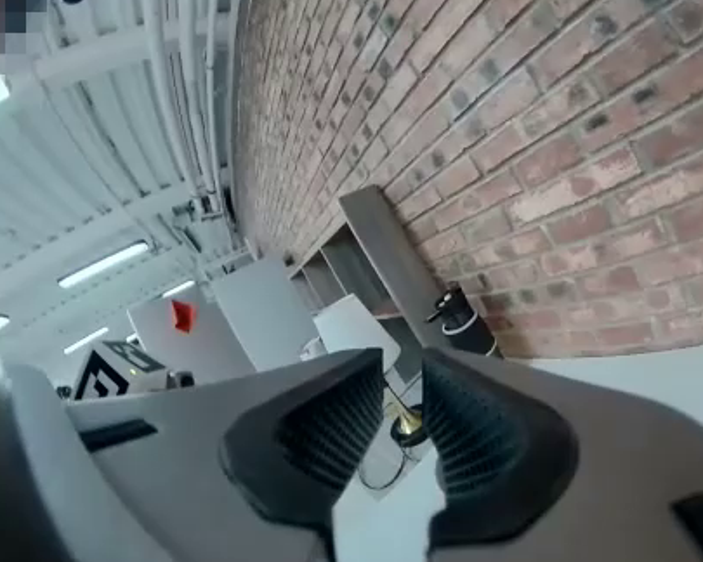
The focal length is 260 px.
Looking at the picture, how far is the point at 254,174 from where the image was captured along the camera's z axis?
1.760m

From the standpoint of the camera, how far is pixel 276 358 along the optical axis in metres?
1.539

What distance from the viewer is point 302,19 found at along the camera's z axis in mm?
552

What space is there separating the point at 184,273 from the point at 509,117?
15.399 ft

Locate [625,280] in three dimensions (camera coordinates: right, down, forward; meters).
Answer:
(0.422, 0.024, 0.284)

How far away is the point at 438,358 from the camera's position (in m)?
0.098

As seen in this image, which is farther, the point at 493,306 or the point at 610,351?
the point at 493,306

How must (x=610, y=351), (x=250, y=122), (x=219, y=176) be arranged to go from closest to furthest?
(x=610, y=351)
(x=250, y=122)
(x=219, y=176)

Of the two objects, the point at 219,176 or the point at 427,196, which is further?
the point at 219,176

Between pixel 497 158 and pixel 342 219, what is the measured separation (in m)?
0.406

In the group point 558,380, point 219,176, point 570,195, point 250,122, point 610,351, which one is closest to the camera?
point 558,380

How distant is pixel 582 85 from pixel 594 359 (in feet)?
1.627

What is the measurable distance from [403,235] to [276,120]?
82.7cm

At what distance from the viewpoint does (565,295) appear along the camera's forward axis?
393 mm

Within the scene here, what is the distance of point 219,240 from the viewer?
363.5 centimetres

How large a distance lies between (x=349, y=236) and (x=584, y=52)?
2.590ft

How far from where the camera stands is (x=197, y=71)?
1.320m

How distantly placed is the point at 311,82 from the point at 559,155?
2.430 feet

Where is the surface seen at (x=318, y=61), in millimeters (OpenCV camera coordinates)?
(-121, -621, 598)

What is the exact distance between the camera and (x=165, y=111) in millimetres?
1598

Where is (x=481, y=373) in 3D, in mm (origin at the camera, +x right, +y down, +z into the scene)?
(40, 31, 78)

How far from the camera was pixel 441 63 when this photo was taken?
337 mm

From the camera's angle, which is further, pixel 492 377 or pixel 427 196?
pixel 427 196
